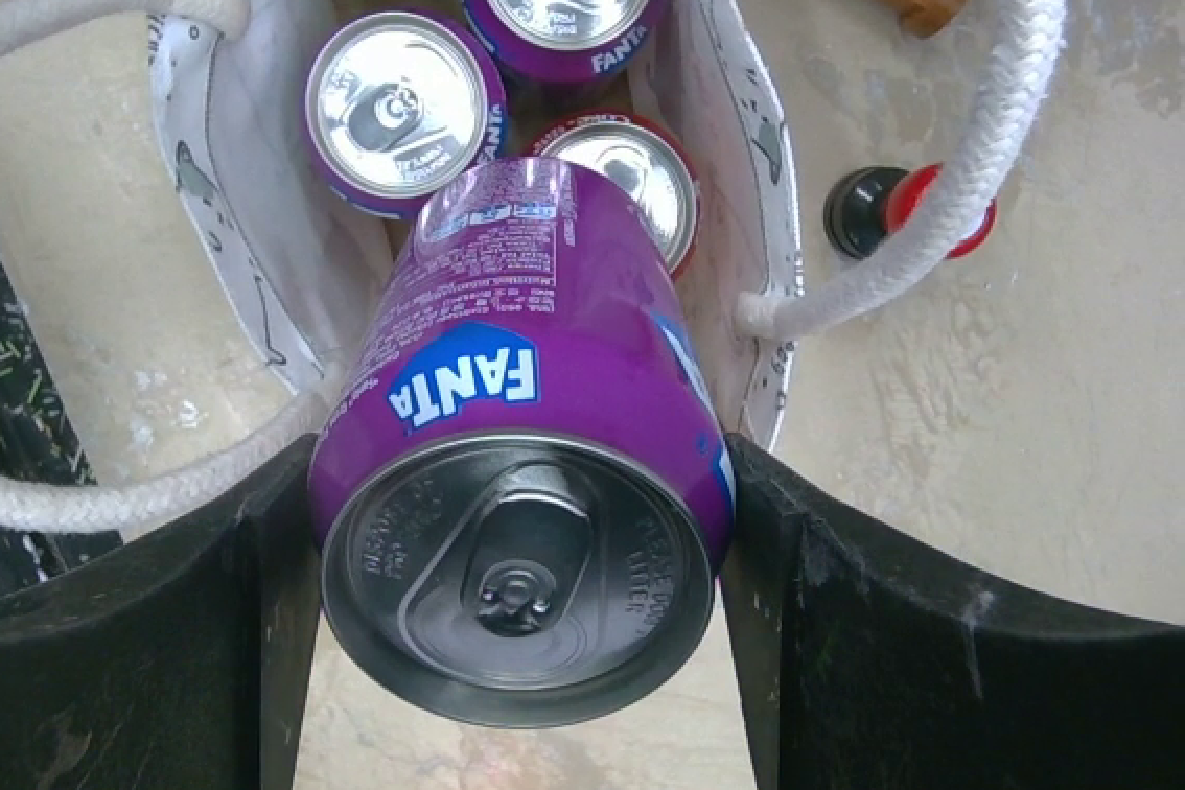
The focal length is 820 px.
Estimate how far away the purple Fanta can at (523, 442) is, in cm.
11.9
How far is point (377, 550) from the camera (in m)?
0.11
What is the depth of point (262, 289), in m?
0.23
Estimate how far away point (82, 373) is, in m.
0.37
